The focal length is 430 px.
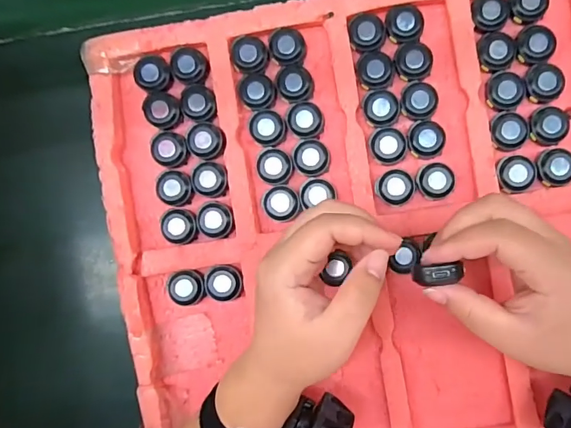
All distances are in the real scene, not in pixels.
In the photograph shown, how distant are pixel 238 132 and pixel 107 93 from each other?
11.2cm

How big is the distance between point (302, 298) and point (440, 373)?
17.2 centimetres

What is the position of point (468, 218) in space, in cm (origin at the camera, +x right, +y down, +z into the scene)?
(10.3, 0.2, 22.7)

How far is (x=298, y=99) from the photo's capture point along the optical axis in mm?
354

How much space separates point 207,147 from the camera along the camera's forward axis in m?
0.367

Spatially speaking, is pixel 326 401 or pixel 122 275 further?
pixel 122 275

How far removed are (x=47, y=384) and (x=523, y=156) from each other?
1.671 feet

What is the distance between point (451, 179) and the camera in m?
0.321

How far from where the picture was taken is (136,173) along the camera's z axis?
0.397 meters

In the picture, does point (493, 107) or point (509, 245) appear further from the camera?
point (493, 107)

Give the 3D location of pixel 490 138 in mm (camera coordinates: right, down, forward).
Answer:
(162, -59, 316)

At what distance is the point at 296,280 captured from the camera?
0.230 metres

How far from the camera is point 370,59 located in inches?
13.43

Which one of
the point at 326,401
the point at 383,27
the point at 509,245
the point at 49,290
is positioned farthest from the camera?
the point at 49,290

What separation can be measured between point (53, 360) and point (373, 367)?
1.128 ft

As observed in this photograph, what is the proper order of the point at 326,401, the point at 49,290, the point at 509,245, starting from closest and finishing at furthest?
the point at 509,245 → the point at 326,401 → the point at 49,290

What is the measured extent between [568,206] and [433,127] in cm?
12.3

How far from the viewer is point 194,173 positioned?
37.1cm

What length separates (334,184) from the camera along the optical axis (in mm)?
350

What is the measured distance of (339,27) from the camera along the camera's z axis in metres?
0.348

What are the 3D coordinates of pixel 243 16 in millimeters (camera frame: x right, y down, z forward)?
(-29, -158, 364)

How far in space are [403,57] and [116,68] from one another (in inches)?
9.25

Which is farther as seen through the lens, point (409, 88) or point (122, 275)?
point (122, 275)
